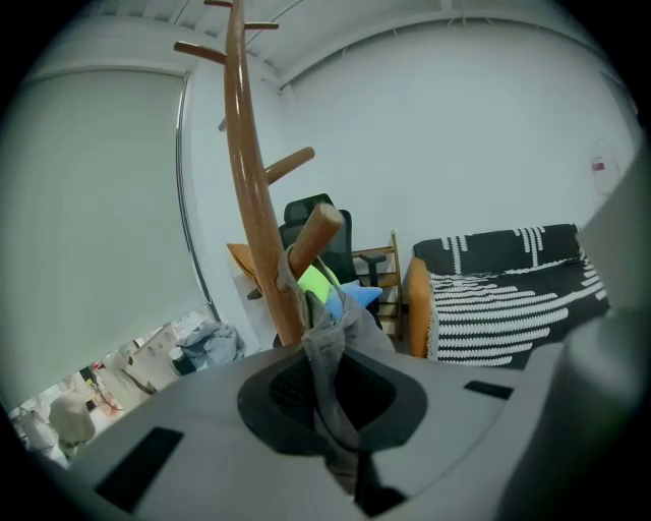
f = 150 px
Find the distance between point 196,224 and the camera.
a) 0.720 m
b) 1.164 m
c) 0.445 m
a)
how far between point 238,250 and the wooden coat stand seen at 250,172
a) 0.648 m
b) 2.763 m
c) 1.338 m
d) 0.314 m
a)
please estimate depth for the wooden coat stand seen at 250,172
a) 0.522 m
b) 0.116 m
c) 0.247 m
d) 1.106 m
b)
